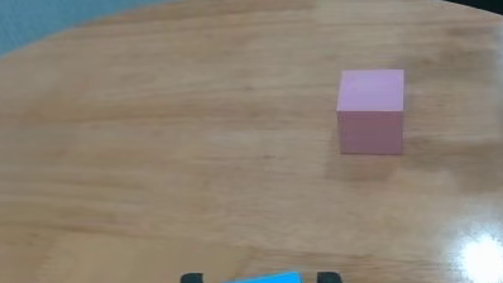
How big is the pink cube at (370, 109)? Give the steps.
Physical size ≈ 4.1 cm
Endpoints: (370, 71), (370, 153)
Size in the image = 153 − 71 = 82 px
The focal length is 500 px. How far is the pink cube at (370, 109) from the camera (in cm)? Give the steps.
Distance = focal length × physical size ÷ size in the image = 500 × 4.1 ÷ 82 = 25.0 cm
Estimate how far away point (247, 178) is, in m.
0.26
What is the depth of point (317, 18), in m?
0.34
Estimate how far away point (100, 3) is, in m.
0.56
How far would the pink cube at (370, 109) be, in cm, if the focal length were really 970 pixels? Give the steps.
Distance = focal length × physical size ÷ size in the image = 970 × 4.1 ÷ 82 = 48.5 cm
